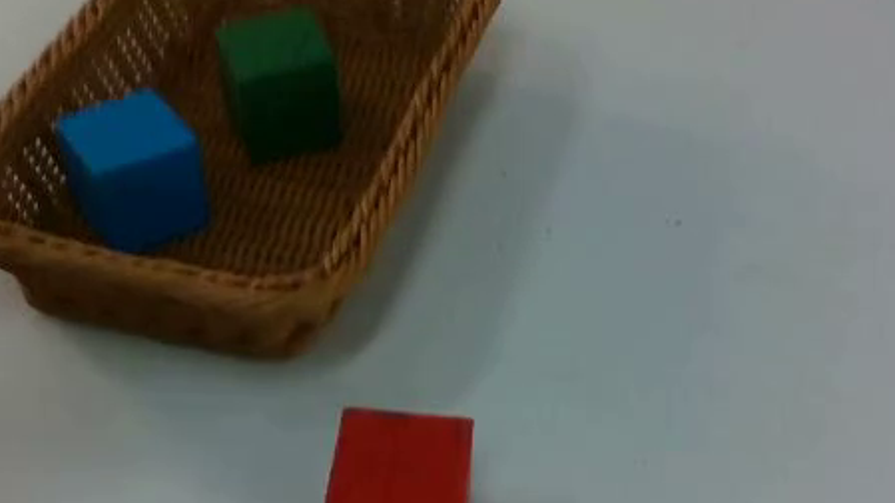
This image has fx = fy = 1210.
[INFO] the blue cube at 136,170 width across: 6.3 cm
